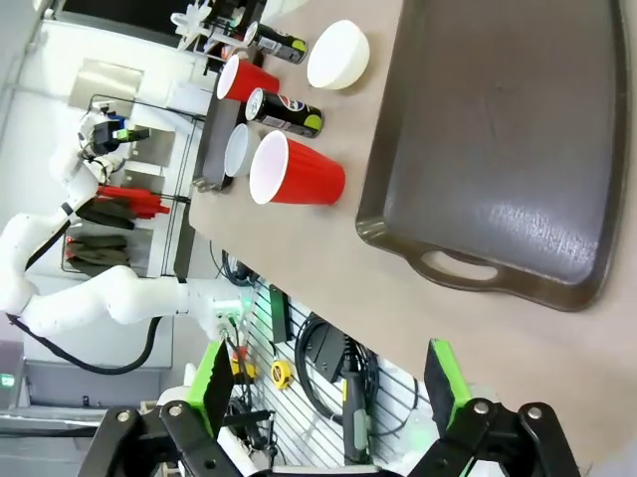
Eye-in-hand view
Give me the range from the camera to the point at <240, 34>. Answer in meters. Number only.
2.72
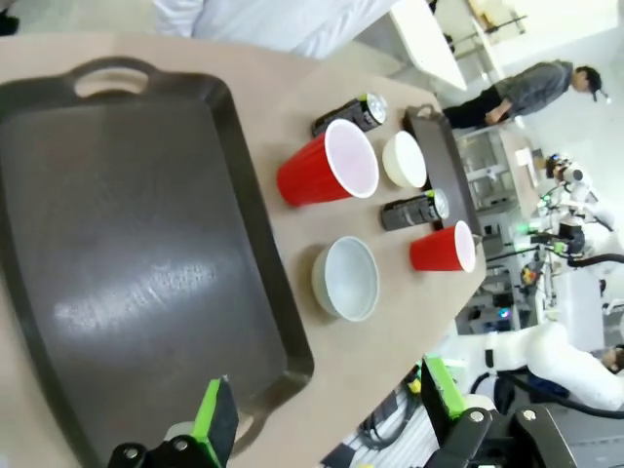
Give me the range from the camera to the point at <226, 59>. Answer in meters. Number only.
0.43
